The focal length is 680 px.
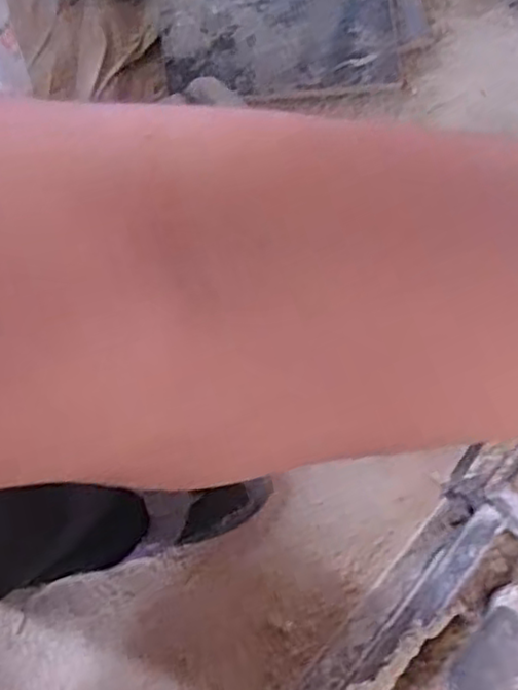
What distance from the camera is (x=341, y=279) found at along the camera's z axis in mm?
131

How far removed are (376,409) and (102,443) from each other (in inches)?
2.24

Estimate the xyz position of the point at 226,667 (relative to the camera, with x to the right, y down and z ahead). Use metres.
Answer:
(-0.025, 0.249, 0.562)

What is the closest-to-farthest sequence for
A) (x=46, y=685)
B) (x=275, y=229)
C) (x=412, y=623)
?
(x=275, y=229)
(x=412, y=623)
(x=46, y=685)

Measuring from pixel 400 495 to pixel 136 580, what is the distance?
231 mm

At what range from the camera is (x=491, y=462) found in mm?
545

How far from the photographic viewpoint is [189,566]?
58.4 centimetres

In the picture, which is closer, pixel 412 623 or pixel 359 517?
pixel 412 623

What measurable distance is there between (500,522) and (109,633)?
12.54 inches

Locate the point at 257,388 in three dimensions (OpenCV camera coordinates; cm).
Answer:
(0.0, 0.8, 13.2)

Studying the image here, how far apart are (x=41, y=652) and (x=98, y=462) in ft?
1.677

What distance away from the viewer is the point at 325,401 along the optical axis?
139 millimetres

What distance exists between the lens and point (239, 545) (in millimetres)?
585

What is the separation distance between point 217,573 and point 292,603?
0.212ft

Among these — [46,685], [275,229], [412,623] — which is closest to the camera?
[275,229]

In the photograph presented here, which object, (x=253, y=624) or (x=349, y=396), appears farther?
(x=253, y=624)

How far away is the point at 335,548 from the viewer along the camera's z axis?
587 millimetres

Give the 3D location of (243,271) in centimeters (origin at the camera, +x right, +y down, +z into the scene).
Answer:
(-0.3, -1.4, 12.4)

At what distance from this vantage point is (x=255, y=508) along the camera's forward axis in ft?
1.880

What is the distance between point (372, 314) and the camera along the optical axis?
0.443 ft

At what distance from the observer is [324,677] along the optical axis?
54.9 cm

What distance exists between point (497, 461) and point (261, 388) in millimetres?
462

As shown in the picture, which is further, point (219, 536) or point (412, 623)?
point (219, 536)
